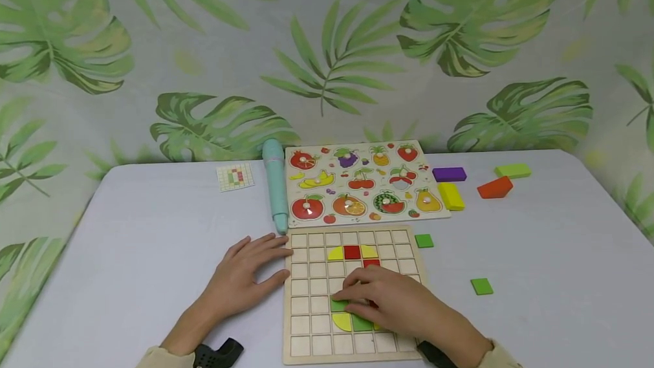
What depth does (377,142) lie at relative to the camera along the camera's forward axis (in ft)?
2.29

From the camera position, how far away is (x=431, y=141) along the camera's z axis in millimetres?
698

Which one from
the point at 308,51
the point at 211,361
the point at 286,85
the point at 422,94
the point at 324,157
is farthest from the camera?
the point at 324,157

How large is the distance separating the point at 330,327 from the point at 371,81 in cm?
44.5

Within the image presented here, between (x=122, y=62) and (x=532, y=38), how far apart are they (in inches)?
24.97

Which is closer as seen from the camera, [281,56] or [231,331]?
[231,331]

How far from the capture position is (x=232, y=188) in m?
0.62

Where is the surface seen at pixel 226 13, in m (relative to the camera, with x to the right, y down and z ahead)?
(-0.139, -0.262, 0.421)

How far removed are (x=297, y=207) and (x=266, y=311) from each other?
0.20m

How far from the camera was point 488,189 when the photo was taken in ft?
1.98

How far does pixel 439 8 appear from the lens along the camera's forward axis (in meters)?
0.45

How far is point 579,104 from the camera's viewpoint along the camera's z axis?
2.103 feet

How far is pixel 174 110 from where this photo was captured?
0.56 metres

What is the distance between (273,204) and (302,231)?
0.248ft

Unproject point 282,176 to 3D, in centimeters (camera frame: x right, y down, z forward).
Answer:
(-8.6, -1.6, 60.9)

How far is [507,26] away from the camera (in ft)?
1.54

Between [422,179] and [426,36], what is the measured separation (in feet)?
0.94

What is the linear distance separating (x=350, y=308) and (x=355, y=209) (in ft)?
0.64

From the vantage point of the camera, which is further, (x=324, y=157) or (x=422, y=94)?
(x=324, y=157)

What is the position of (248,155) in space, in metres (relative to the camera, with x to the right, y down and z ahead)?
(-0.168, -0.067, 0.660)

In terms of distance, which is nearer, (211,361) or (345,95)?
(211,361)

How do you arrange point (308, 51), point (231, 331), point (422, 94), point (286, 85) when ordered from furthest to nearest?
point (422, 94) → point (286, 85) → point (308, 51) → point (231, 331)

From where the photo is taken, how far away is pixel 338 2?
41.9cm
